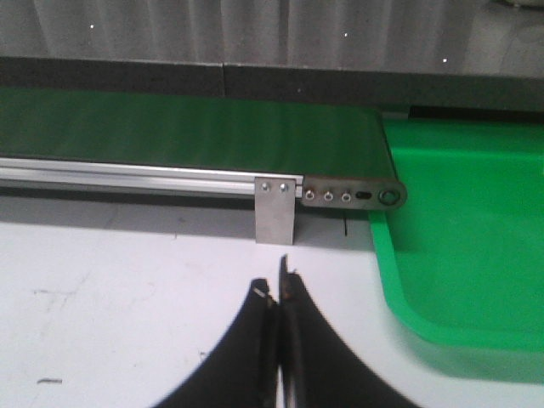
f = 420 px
Query: Looking at this photo, what's the depth of the spot at (504,280)? [inches] Answer in a sentence.
Result: Measured from the camera, the spot at (504,280) is 13.1 inches away.
Query: Guess how far the spot at (508,320) is from the lens. [inches] Answer in a sentence.
Result: The spot at (508,320) appears at a camera distance of 11.9 inches.
Query: Estimate the distance between the camera and the spot at (99,60). [inches] Answer in a sentence.
Result: From where the picture was taken, the spot at (99,60) is about 19.7 inches away.
Query: What's the depth to the spot at (23,228)? [inches] Answer in a sentence.
Result: The spot at (23,228) appears at a camera distance of 15.2 inches.
